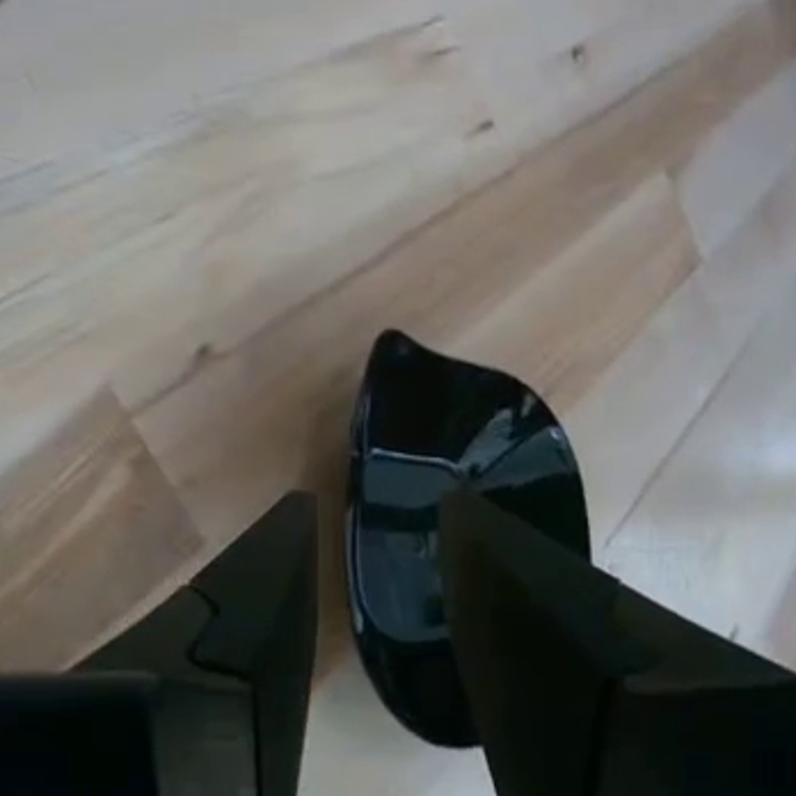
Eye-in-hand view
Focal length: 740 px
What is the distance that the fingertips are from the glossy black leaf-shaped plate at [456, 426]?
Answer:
I'd put it at 0.076 meters.
